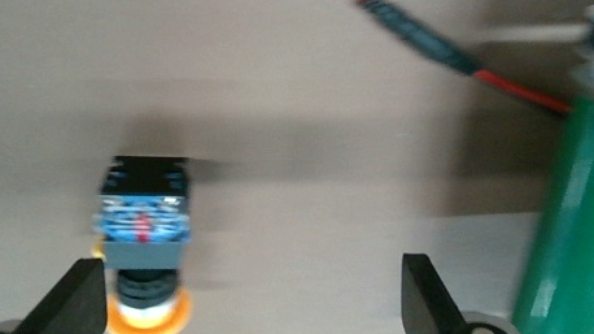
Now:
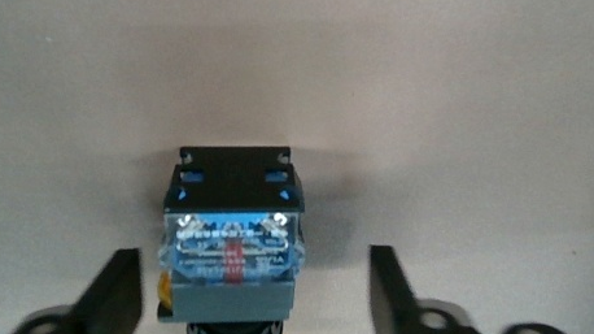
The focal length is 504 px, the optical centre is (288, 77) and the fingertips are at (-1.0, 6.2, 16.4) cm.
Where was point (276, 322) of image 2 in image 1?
[172, 271]
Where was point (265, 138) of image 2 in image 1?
[167, 151]
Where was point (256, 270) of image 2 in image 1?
[157, 233]
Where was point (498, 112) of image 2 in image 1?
[320, 138]
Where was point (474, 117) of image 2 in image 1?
[304, 141]
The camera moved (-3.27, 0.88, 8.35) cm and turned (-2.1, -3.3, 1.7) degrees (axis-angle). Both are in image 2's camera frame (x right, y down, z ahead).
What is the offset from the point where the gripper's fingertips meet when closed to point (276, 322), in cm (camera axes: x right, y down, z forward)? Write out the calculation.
Match in image 1: (172, 271)
Lens distortion: small
With the camera's turn undone = (172, 271) rotated by (2.1, 3.3, -1.7) degrees = (209, 251)
Disparity in y = 251 - 322 = -71 px
Pixels from centre = 251 - 77 = 174 px
Depth = (focal length * move down - pixels from centre * move ahead) / disparity = (504 * 0.88 - 174 * 8.35) / (-71) = (443.52 - 1452.9) / (-71) = -1009.38 / (-71) = 14.2 cm
Right of the camera = (x - centre x) * depth / focal length = (276 - 288) * 14.2 / 504 = -0.3 cm
Down from the camera = (y - centre y) * depth / focal length = (322 - 77) * 14.2 / 504 = 6.9 cm
Offset = (right, down, depth) - fingertips = (-0.3, 6.9, 14.2) - (-1.0, 6.2, 16.4) = (0.7, 0.7, -2.2) cm
If I closed now, would that point be between the fingertips? yes
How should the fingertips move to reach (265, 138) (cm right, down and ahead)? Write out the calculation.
Match in image 1: (167, 151)
Lens distortion: small
With the camera's turn undone = (167, 151) rotated by (2.1, 3.3, -1.7) degrees = (200, 135)
Disparity in x = 200 - 265 = -65 px
Pixels from centre = 200 - 288 = -88 px
Depth = (focal length * move right - pixels from centre * move ahead) / disparity = (504 * (-3.27) - (-88) * 8.35) / (-65) = (-1648.08 - (-734.8)) / (-65) = -913.28 / (-65) = 14.1 cm
Right of the camera = (x - centre x) * depth / focal length = (265 - 288) * 14.1 / 504 = -0.6 cm
Down from the camera = (y - centre y) * depth / focal length = (138 - 77) * 14.1 / 504 = 1.7 cm
Offset = (right, down, depth) - fingertips = (-0.6, 1.7, 14.1) - (-1.0, 6.2, 16.4) = (0.4, -4.5, -2.3) cm
If I closed now, would that point be between the fingertips? no
